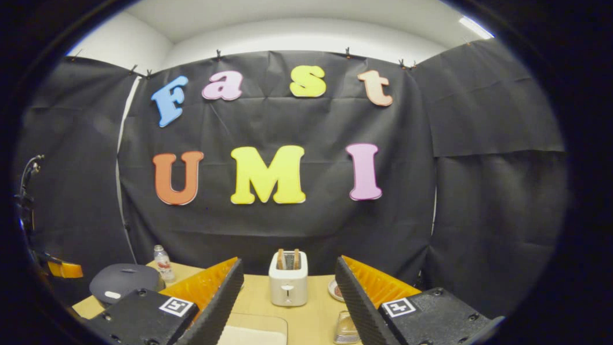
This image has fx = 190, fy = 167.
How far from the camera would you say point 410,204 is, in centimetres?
89.8 cm
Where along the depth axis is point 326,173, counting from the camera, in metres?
0.908 m
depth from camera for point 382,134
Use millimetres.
945 mm
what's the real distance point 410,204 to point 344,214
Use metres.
0.393 m
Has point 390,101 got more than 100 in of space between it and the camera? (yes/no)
no
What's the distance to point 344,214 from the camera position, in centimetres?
87.1 cm
